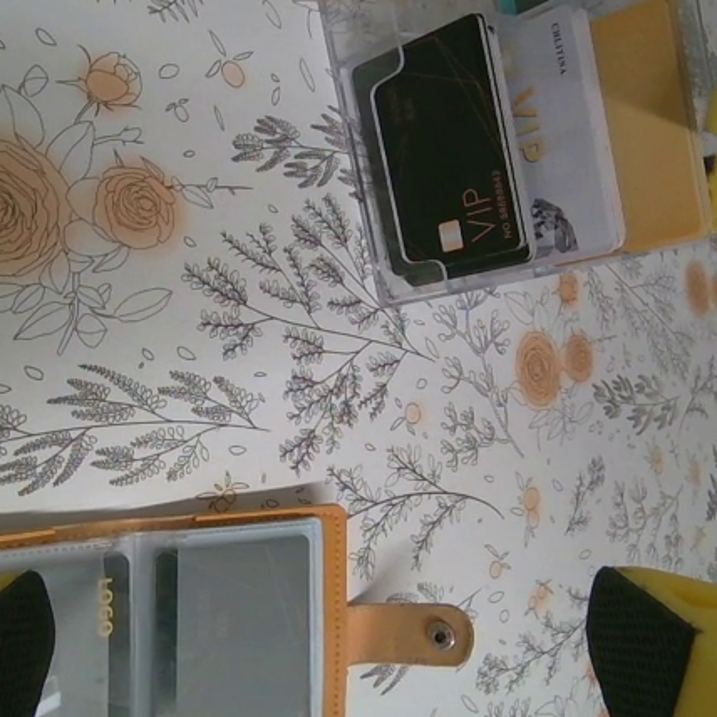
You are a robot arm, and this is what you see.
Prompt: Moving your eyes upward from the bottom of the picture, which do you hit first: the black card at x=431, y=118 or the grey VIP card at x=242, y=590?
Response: the grey VIP card

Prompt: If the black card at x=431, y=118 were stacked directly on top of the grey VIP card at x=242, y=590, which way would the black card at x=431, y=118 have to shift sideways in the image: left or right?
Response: left

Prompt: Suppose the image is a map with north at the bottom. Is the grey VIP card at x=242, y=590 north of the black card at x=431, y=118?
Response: yes

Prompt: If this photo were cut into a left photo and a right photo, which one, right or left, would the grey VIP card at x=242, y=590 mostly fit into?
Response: left

